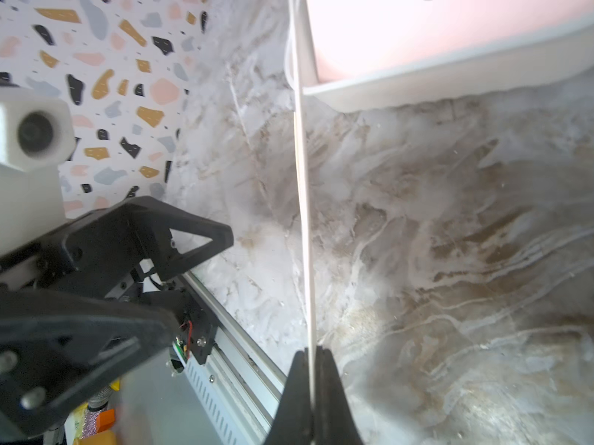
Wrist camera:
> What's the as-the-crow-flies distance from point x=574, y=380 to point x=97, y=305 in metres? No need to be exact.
0.24 m
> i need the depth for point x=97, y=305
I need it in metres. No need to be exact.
0.11 m
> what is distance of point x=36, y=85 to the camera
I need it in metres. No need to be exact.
0.49 m
